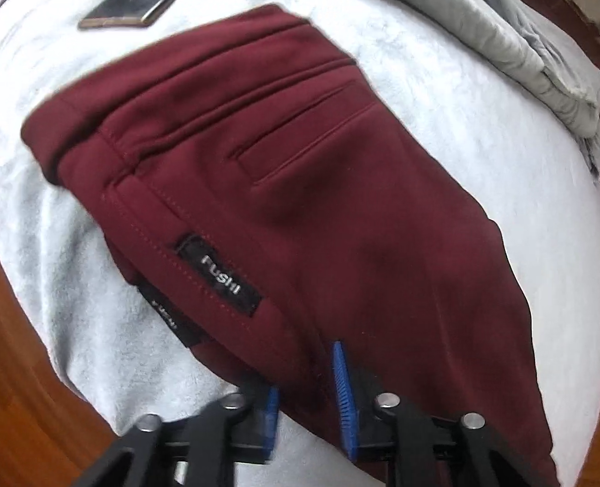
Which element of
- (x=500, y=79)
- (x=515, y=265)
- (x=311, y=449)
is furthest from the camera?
(x=500, y=79)

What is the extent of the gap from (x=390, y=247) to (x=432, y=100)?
0.838 feet

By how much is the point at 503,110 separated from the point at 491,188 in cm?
32.5

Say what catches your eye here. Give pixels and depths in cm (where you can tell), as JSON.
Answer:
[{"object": "black label", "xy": [220, 278]}, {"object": "pants", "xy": [310, 201]}, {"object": "white bed", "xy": [93, 338], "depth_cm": 13.5}]

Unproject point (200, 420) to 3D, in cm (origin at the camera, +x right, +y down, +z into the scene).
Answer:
(-2.9, 4.9, 6.6)

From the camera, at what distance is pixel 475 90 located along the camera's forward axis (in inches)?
16.32

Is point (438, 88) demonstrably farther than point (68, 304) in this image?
Yes

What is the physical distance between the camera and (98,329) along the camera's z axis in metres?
0.14

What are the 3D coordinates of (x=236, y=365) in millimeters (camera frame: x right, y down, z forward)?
(-33, 62, 135)

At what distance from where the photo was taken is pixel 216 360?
0.14 meters

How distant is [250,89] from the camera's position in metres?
0.17

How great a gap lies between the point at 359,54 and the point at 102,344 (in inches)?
14.28

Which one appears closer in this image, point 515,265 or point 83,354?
point 83,354

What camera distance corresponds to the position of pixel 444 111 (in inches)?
12.53

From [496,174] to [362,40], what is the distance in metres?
0.26

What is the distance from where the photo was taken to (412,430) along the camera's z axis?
61 mm

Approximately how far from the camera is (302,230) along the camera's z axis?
0.550 ft

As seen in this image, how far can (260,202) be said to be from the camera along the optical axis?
15.6cm
